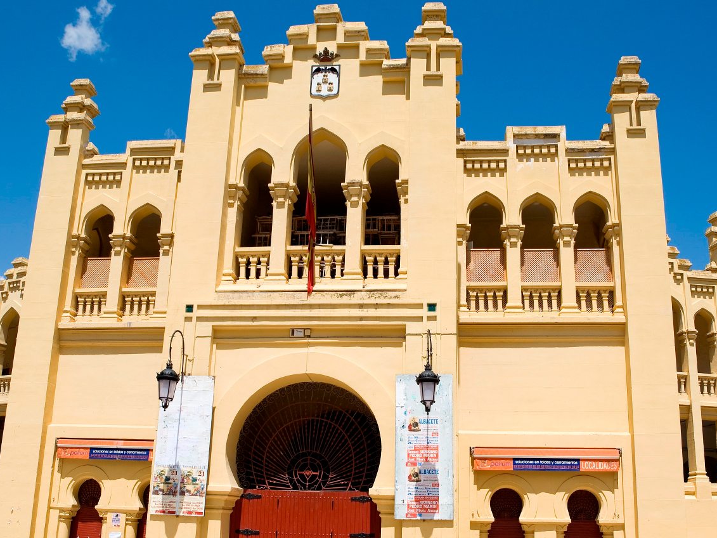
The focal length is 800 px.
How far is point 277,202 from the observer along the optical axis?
16.2 meters

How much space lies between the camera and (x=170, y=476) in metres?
14.3

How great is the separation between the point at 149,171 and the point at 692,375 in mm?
13592

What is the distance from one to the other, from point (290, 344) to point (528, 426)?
186 inches

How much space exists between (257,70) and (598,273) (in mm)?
8255

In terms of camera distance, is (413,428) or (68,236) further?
(68,236)

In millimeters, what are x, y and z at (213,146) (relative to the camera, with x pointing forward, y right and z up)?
(16356, -2975, 2501)

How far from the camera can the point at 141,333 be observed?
1646 centimetres

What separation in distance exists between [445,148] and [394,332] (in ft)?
12.5

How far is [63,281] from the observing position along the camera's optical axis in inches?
670

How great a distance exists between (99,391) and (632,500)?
10536 mm

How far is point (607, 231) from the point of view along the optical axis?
52.6 ft

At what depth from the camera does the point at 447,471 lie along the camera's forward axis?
13721 mm

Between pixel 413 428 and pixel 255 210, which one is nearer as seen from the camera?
pixel 413 428

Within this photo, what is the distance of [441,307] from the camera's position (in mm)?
14643

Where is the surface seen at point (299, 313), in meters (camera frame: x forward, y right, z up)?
(14.96, -1.11, -0.83)

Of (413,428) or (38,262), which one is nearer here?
(413,428)

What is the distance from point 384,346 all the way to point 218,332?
10.5ft

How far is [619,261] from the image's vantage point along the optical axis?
617 inches

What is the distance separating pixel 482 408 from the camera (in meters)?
15.0

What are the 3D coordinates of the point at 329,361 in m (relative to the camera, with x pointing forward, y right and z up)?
(14.69, -0.53, -1.70)
